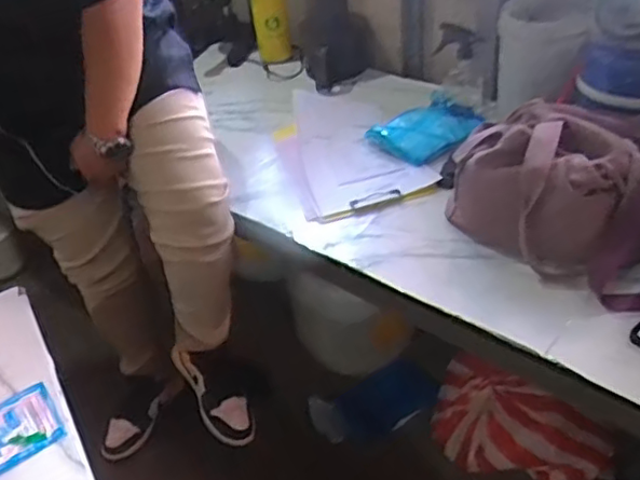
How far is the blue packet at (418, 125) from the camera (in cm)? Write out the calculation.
Edge pixels: (365, 137), (484, 119)
Real size ≈ 24.6 cm
Apparent size = √((484 - 365)² + (137 - 119)²) = 120 px
Focal length ≈ 650 px
Distance = focal length × real size / apparent size = 650 × 24.6 / 120 = 133.3 cm
